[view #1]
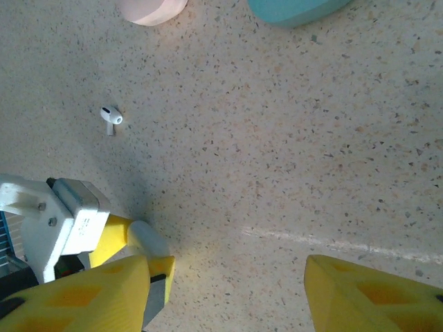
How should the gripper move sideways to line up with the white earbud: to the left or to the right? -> left
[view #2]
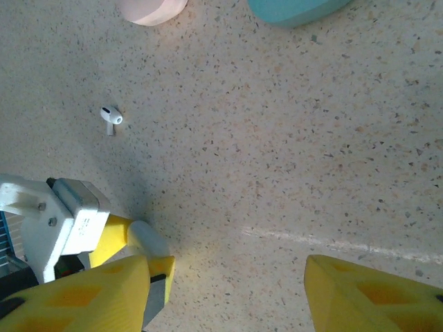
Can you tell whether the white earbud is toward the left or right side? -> left
